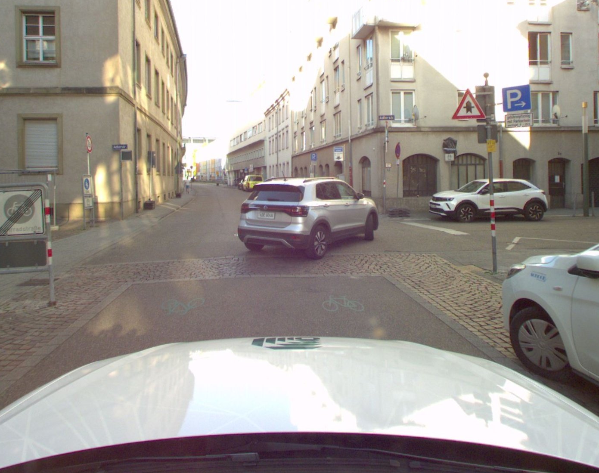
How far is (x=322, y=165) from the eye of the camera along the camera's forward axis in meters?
27.6

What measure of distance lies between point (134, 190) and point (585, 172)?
744 inches

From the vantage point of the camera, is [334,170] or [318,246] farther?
[334,170]

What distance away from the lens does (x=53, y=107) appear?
1555 centimetres

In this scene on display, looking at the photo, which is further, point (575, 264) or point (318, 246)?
point (318, 246)

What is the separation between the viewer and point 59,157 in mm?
15850

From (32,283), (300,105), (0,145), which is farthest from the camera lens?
(300,105)

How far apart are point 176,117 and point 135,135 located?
19.6m

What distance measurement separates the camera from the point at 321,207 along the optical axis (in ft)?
27.2

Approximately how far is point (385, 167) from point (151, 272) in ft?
41.5

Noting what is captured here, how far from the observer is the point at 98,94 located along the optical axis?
1567 cm

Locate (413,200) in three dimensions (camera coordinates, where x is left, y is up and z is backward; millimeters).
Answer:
(-4868, 1567, -18212)

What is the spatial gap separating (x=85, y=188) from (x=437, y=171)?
14224 millimetres

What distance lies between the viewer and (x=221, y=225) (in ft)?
46.1

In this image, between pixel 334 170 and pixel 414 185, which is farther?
pixel 334 170

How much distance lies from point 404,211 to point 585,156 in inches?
288

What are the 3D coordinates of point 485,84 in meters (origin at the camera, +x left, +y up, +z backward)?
(-8.11, 6.63, -18.02)

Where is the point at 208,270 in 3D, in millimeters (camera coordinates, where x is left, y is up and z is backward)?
(1613, -560, -7353)

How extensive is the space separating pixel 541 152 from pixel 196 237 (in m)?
15.9

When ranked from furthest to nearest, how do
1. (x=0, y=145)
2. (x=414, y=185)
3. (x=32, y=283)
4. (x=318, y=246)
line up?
(x=414, y=185) → (x=0, y=145) → (x=318, y=246) → (x=32, y=283)

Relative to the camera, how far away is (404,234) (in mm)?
11387

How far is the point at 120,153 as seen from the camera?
16095 mm

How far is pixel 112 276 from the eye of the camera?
714 cm
